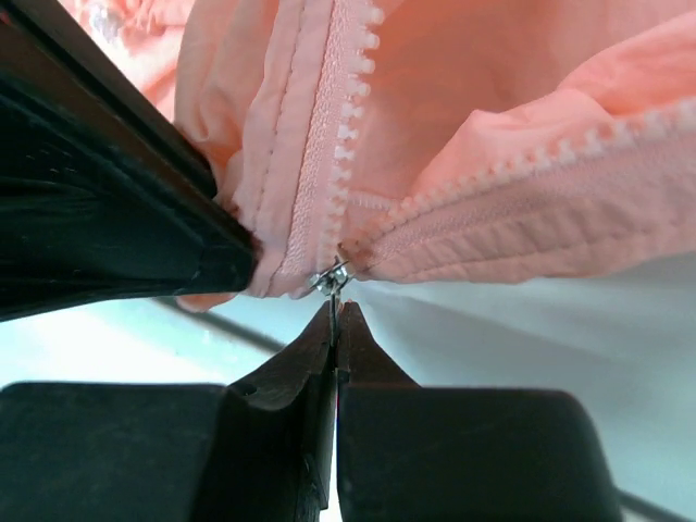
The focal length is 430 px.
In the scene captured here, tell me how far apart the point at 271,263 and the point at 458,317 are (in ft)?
0.316

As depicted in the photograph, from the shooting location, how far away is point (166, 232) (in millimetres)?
82

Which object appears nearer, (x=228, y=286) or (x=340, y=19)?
(x=340, y=19)

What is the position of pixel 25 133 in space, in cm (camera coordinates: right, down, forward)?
(-4.9, -1.8, 6.2)

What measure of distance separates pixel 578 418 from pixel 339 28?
0.233ft

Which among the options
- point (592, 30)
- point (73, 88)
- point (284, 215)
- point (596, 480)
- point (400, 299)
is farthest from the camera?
point (400, 299)

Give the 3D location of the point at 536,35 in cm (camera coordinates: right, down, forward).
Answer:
(5.9, -7.4, 14.0)

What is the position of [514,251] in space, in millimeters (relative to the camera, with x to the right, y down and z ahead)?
(32, -1, 86)

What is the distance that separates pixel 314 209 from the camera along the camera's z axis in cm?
8.8

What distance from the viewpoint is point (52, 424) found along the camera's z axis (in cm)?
3.2

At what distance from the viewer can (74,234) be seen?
75 millimetres

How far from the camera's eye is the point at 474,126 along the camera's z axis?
0.088 meters

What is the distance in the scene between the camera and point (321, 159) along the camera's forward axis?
3.27 inches

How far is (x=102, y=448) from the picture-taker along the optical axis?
1.21 inches

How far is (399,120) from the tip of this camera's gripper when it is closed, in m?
0.076

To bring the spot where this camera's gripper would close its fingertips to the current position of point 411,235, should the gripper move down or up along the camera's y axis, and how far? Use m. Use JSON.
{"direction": "up", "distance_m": 0.024}

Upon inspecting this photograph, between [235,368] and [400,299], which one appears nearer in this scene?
[400,299]

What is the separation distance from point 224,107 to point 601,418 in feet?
0.532

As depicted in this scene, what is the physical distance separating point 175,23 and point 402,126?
114mm

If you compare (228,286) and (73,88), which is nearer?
(73,88)

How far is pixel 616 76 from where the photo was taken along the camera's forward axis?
0.261ft

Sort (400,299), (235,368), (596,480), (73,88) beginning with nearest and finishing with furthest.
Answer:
(596,480) → (73,88) → (400,299) → (235,368)

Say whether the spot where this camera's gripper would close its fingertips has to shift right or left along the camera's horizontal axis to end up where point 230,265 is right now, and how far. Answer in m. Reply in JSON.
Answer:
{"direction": "left", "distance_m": 0.022}

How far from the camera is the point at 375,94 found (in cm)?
16.4

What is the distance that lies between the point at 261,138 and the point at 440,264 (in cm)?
4.7

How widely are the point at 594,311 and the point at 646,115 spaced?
0.100 metres

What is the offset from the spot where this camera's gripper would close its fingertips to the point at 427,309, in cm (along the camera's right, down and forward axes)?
(3.4, 0.2, 2.3)
